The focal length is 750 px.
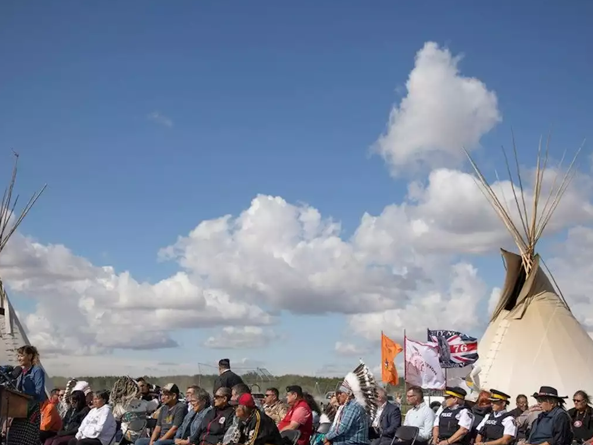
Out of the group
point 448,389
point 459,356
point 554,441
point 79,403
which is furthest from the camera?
point 459,356

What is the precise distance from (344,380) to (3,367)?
4.62 meters

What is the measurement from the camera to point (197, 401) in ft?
31.5

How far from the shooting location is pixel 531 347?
15.8 meters

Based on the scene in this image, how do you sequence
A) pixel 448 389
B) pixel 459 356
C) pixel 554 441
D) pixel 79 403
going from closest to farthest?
pixel 554 441
pixel 448 389
pixel 79 403
pixel 459 356

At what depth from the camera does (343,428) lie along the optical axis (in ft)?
30.1

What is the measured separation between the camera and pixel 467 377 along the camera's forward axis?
55.2 feet

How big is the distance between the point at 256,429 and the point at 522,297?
9893mm

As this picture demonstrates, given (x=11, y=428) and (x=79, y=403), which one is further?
(x=79, y=403)

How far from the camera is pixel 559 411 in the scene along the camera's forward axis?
27.8 ft

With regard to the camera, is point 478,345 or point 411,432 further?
point 478,345

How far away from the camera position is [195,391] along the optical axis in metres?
9.76

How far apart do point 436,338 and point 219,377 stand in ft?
23.1

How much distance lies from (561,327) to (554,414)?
7935 millimetres

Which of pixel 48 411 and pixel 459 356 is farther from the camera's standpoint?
pixel 459 356

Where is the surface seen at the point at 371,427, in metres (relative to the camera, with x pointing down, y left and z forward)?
(2.97, -1.09, 10.87)

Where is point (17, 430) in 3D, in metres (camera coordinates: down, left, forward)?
(2.42, 3.24, 8.63)

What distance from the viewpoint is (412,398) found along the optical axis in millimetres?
10410

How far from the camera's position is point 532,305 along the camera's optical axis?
16435 millimetres

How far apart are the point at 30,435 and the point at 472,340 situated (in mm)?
10759

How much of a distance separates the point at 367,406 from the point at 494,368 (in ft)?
20.7

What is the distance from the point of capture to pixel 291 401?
9578 mm

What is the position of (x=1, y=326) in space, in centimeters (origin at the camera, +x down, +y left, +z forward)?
(238, 676, 1703)
